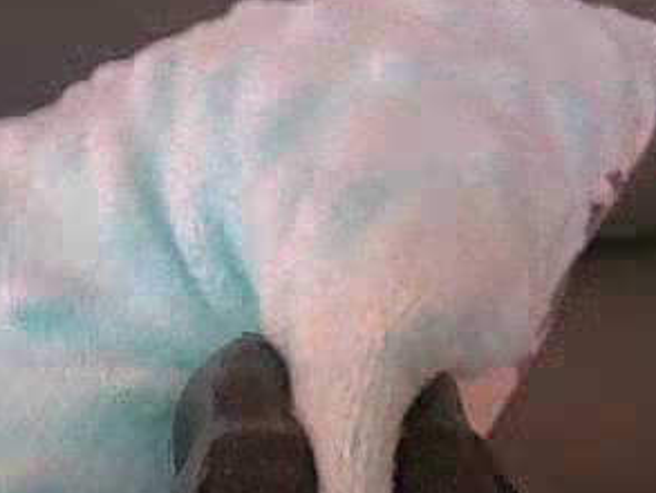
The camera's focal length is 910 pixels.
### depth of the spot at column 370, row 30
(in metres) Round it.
0.14 metres or so.

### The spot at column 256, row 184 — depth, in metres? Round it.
That's 0.11 metres.

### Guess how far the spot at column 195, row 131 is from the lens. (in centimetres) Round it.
13 centimetres, roughly.

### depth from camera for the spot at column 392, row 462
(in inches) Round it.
Looks like 3 inches.

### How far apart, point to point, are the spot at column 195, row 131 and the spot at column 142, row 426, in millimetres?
That's roughly 44 millimetres.

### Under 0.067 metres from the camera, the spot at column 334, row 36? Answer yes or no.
No

